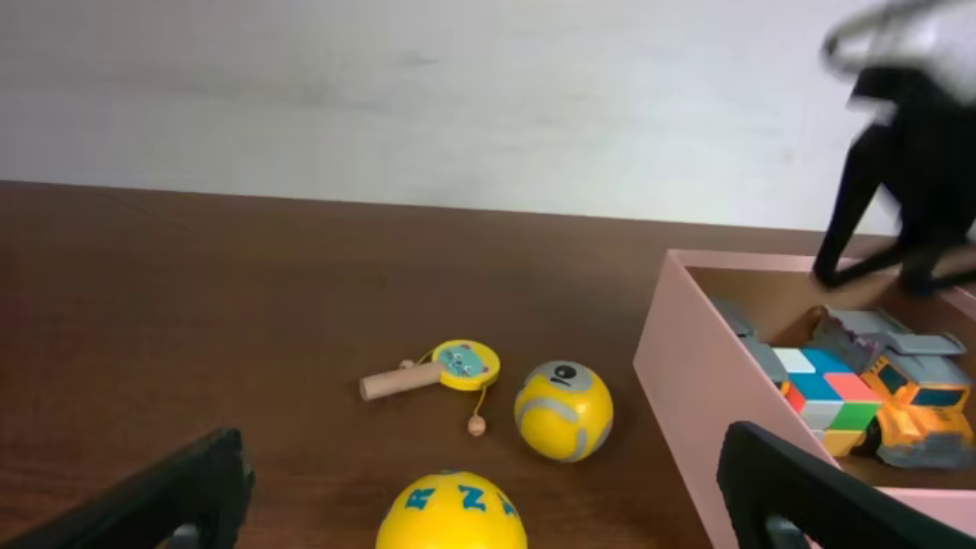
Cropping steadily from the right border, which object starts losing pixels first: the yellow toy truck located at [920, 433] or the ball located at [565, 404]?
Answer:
The yellow toy truck.
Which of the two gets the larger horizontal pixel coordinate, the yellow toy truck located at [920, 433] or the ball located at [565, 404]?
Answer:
The yellow toy truck.
